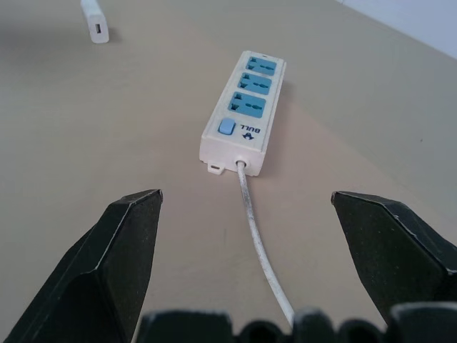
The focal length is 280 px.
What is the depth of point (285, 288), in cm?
21.1
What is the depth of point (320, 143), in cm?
32.9
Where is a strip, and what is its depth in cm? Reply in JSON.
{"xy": [243, 106], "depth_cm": 27.3}
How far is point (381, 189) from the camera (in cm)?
29.6
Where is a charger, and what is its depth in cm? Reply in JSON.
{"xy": [95, 20], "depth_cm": 36.0}
